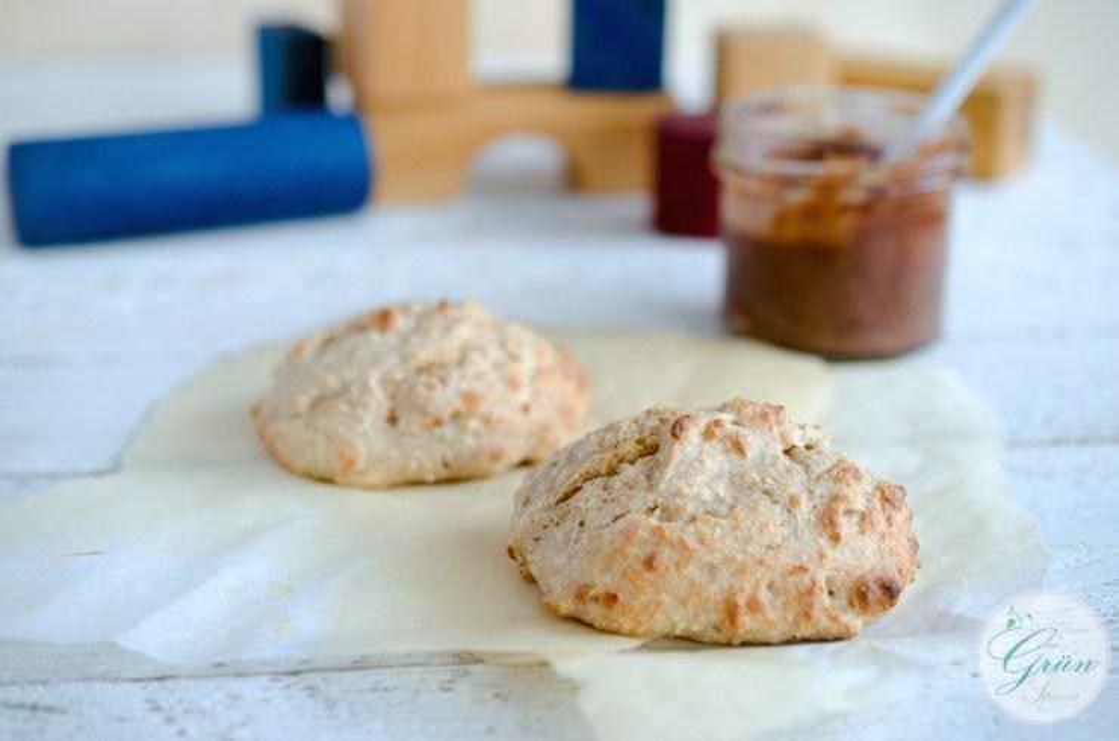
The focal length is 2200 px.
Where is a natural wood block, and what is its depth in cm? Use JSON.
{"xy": [511, 109], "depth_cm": 72.0}
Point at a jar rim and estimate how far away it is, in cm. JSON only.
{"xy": [826, 126], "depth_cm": 63.2}
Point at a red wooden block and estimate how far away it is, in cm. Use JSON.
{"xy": [685, 176], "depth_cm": 68.8}
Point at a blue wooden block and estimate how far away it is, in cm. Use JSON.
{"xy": [186, 179], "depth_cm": 67.2}
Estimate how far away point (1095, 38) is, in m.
0.950
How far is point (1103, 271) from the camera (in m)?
0.666
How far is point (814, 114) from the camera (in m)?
0.638
